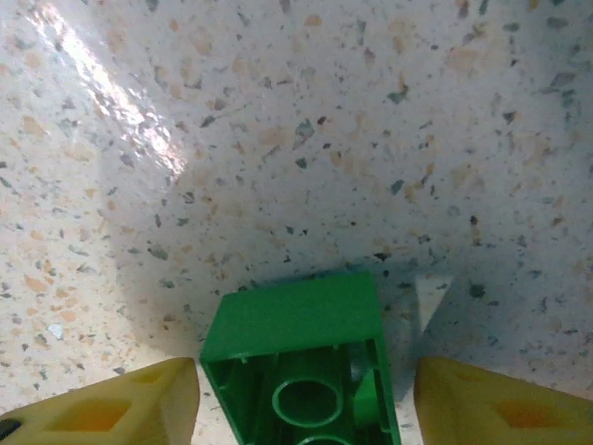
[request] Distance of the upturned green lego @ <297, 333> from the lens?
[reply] approx. 6.9 centimetres
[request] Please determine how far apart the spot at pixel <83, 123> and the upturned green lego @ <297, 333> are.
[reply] approx. 5.7 centimetres
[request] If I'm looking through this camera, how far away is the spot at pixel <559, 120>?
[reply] approx. 6.9 centimetres
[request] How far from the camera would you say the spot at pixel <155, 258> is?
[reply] approx. 8.6 centimetres
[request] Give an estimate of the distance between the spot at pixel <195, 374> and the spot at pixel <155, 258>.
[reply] approx. 2.9 centimetres
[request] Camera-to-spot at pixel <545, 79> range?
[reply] approx. 6.6 centimetres
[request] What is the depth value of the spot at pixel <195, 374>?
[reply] approx. 9.1 centimetres
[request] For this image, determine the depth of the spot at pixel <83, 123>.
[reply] approx. 7.5 centimetres
